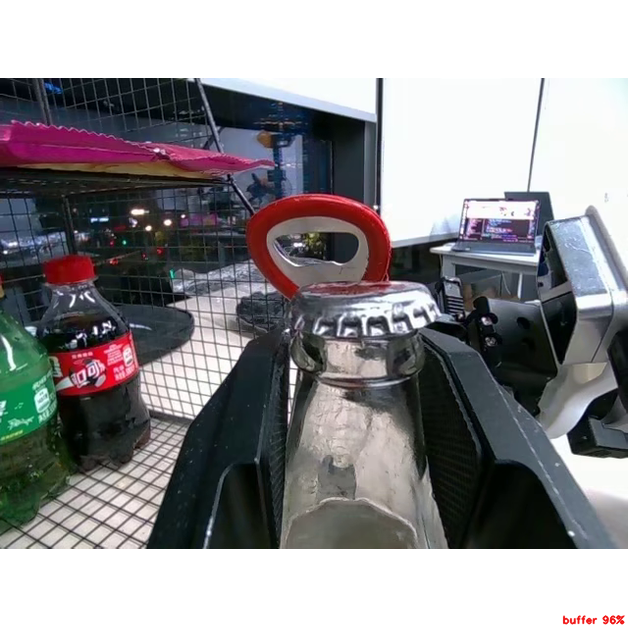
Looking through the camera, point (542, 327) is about 15.6 cm away.
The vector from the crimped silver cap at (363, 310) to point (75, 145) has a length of 12.3 cm.
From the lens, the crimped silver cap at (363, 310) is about 7.1 cm away.
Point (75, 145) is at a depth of 13.1 cm.
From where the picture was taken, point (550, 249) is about 13.3 cm away.
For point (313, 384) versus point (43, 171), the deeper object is point (43, 171).
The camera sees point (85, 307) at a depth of 26.6 cm.
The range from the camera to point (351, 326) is 7.0 cm.
